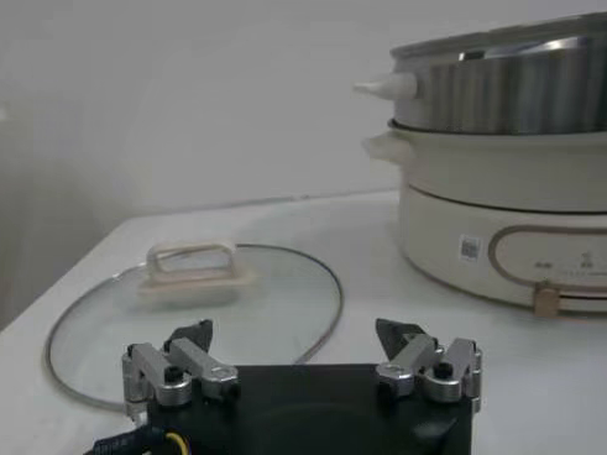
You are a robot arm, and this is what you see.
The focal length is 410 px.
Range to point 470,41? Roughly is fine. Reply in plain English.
The camera is 31 cm from point 470,41.

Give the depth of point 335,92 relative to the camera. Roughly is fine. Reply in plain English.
I'd estimate 68 cm.

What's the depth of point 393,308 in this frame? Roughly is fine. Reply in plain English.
Maybe 38 cm.

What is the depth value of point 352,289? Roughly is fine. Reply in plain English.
It's about 41 cm away.

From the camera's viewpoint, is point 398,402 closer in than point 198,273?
Yes.

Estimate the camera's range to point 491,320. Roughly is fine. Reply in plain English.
Its depth is about 35 cm.

